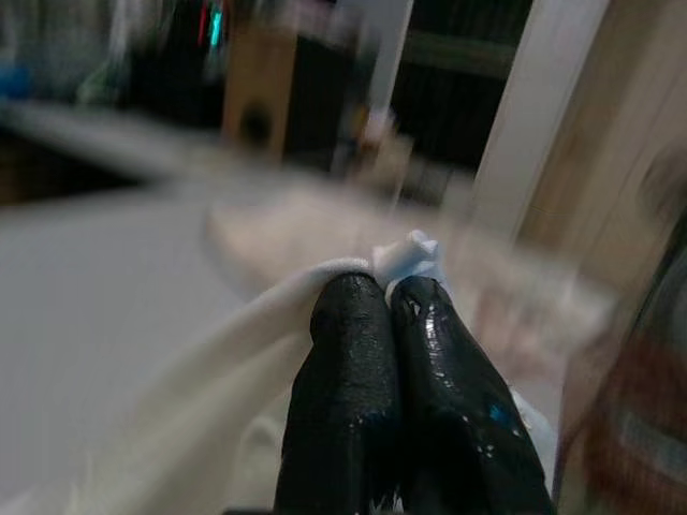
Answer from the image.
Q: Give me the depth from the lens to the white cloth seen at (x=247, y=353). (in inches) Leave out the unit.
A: 4.4
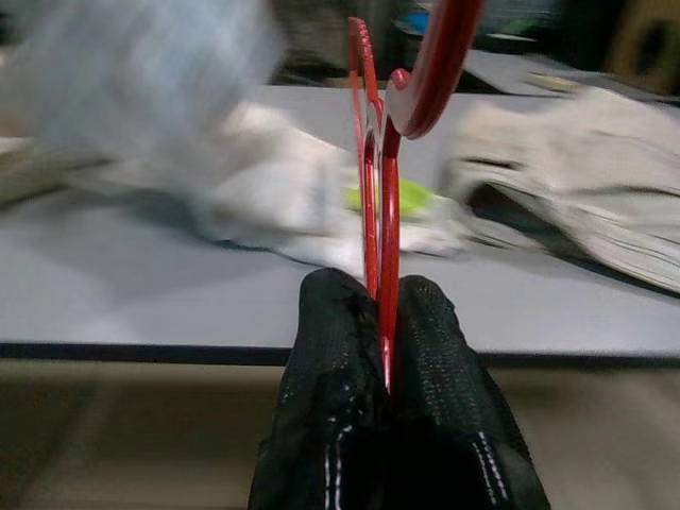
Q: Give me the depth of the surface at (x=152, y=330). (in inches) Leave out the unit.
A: 10.0
